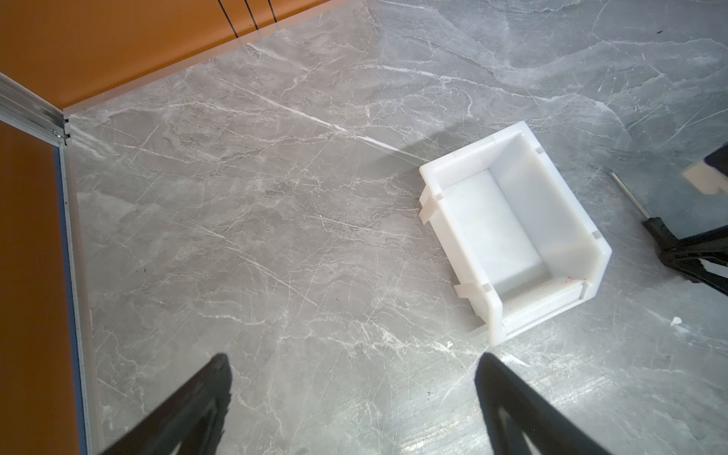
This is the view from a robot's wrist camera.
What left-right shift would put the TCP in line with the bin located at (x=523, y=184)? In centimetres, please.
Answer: It comes to 18.7 centimetres to the right.
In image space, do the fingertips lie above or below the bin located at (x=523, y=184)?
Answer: The fingertips appear below the bin located at (x=523, y=184) in the 2D image.
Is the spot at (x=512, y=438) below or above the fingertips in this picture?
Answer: The spot at (x=512, y=438) appears below the fingertips in the picture.
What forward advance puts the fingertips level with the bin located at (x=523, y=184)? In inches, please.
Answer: About 8.3 inches along the axis.
